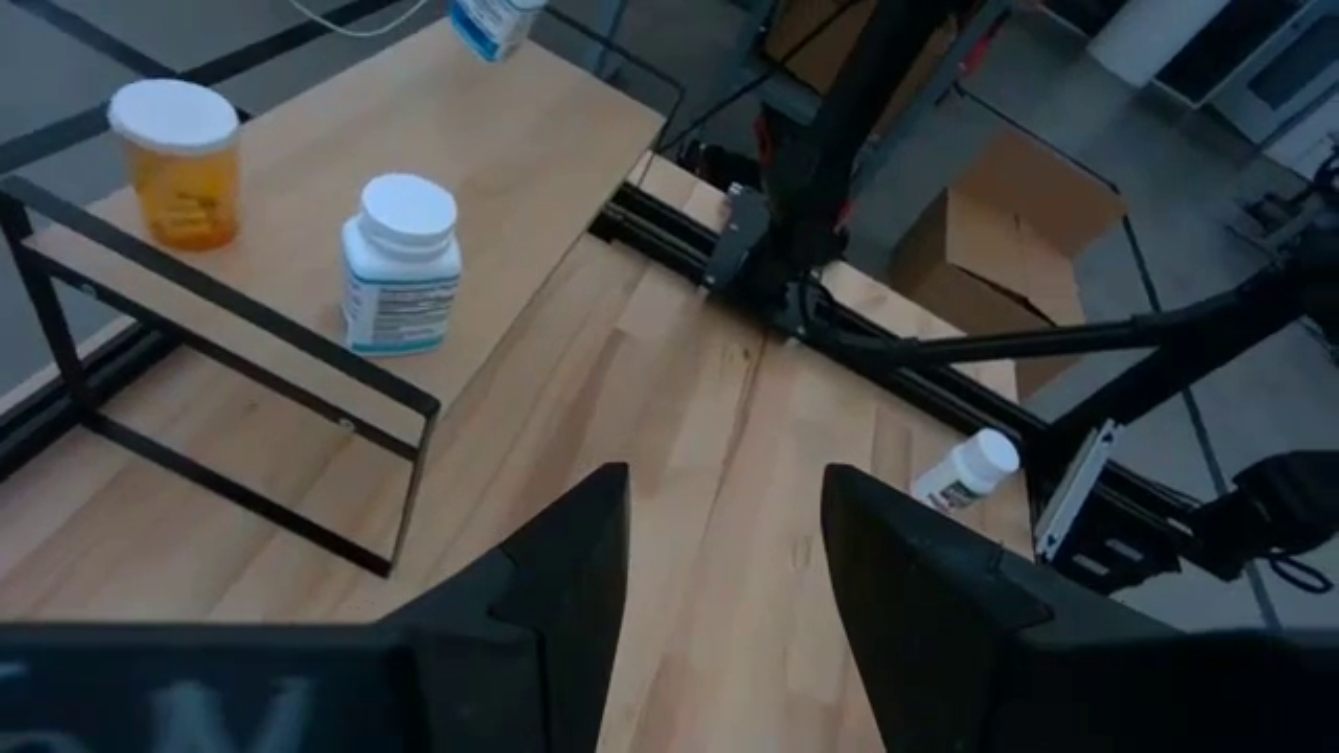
Sweeping your gaze from the left side of the picture, which of the round white cap at pixel (174, 116) or the white bottle at pixel (402, 249) would you notice later? the white bottle
Which way would a fan aimed from the round white cap at pixel (174, 116) at the white bottle at pixel (402, 249) push the air, left or right as seen by the camera? right
